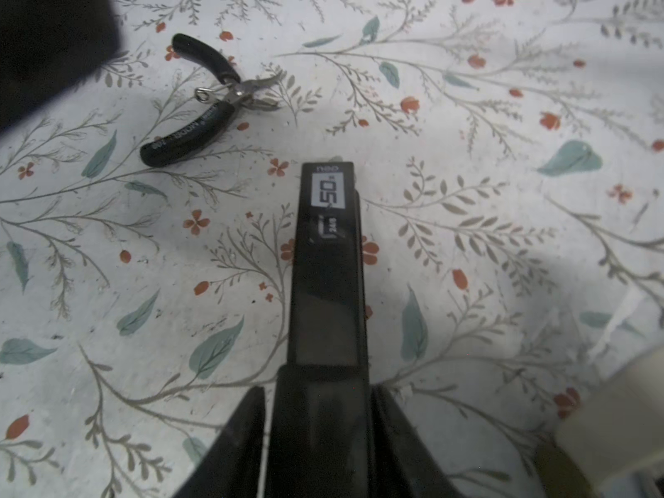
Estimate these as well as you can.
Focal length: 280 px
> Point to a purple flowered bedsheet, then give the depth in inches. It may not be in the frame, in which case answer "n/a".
n/a
> Point to a stapler. It may not be in the frame, in which case answer "n/a".
(x=325, y=277)
> From where this photo was taken, how far away is the spot at pixel (x=284, y=420) in inches?
2.8 inches
